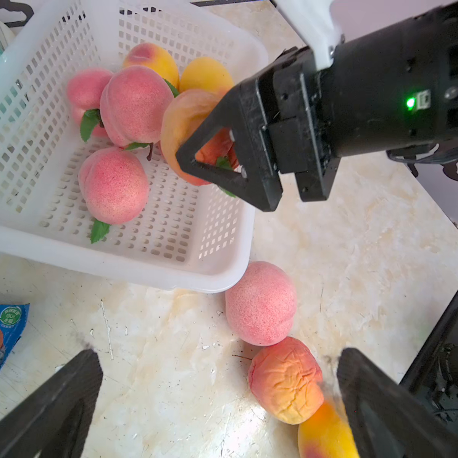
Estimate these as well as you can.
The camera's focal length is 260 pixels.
Operator: What is the fingertip distance to the pink peach at (260, 303)?
Robot: ~165 millimeters
Operator: Could you estimate how far the basket at (85, 259) is from the fingertips of the gripper?
Robot: ~140 millimeters
